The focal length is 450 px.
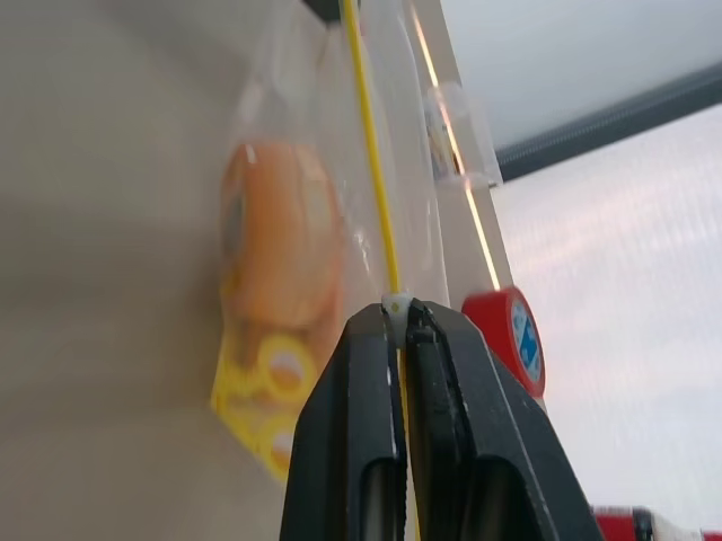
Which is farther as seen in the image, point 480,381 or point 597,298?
point 597,298

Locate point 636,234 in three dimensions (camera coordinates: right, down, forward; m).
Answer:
(0.461, -0.060, 0.719)

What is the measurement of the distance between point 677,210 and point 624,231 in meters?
0.079

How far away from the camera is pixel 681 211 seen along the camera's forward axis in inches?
27.23

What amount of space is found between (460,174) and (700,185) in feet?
1.641

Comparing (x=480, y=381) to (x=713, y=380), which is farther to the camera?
(x=713, y=380)

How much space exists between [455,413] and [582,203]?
820 mm

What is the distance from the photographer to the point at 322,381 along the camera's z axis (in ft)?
0.236

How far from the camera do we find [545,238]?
797mm

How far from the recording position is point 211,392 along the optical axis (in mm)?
170

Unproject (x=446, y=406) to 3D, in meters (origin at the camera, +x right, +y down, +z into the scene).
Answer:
(0.013, 0.019, 0.063)

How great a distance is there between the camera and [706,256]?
664 mm

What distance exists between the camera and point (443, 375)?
2.67 inches

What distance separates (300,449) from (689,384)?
0.781 metres

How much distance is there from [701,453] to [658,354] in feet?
0.469

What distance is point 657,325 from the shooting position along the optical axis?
0.681 m

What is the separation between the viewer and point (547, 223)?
799 mm

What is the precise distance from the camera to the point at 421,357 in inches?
2.82

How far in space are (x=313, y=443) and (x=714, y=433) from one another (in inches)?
30.96

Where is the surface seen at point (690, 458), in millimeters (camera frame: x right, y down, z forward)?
(482, 266, 631)
